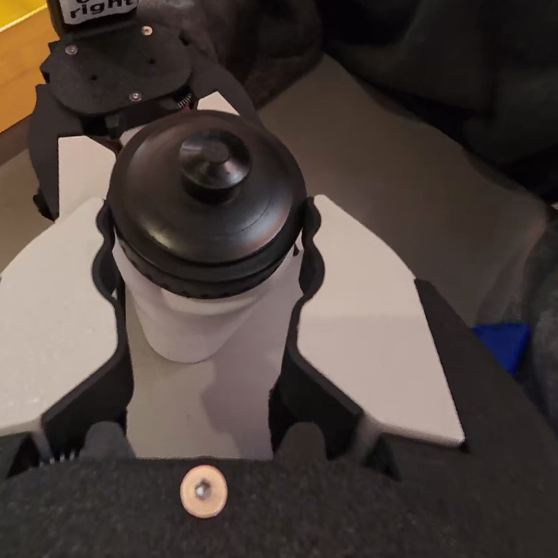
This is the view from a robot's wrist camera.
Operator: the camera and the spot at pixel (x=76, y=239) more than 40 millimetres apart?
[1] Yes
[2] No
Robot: 1
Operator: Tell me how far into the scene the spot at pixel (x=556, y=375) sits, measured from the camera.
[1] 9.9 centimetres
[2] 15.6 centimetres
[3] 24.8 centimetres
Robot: 3
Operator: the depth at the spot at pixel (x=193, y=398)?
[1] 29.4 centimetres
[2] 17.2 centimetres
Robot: 1
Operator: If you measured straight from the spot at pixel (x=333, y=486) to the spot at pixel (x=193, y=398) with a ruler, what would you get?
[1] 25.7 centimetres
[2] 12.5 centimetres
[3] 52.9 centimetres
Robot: 1
